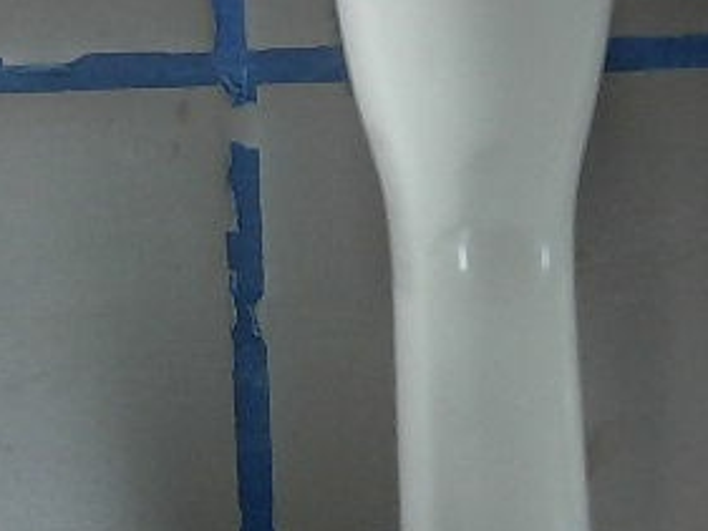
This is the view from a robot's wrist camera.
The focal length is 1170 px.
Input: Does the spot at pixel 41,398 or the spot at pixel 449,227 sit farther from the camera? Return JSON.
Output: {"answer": "spot at pixel 41,398"}
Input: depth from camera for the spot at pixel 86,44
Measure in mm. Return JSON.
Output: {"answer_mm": 325}
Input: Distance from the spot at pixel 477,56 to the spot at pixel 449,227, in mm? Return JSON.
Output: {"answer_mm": 21}
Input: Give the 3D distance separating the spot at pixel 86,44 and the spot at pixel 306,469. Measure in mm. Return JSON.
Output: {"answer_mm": 137}
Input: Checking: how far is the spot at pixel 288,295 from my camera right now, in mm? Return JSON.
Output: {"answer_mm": 340}
